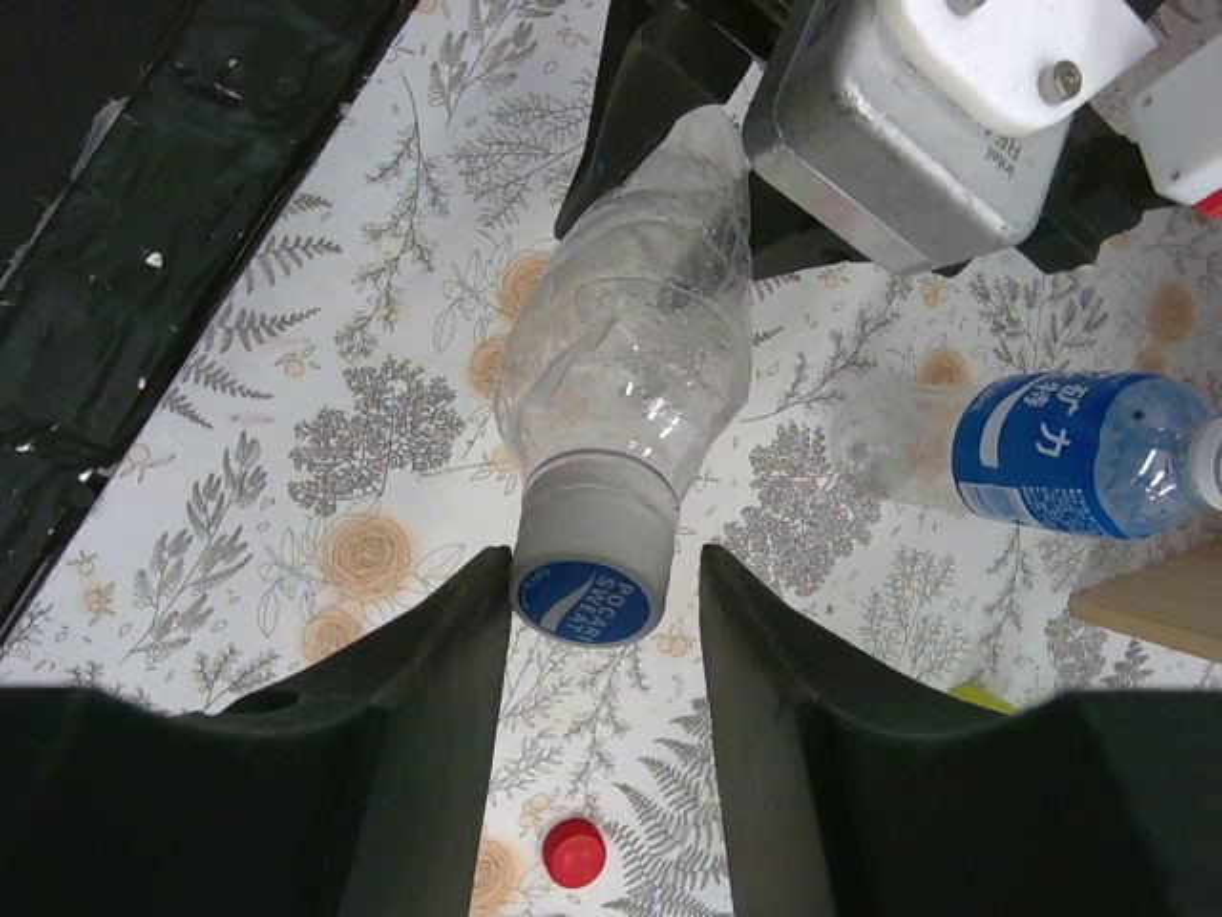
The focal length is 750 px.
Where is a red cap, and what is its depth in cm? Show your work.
Position in the image: (575, 849)
Edge pixels: (543, 853), (606, 853)
Apparent size = 606 − 543 = 63 px
Real size ≈ 3.2 cm
Distance from the camera = focal length × real size / apparent size = 750 × 3.2 / 63 = 38.1 cm
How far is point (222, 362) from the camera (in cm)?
32.1
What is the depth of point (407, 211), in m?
0.34
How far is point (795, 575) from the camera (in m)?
0.41
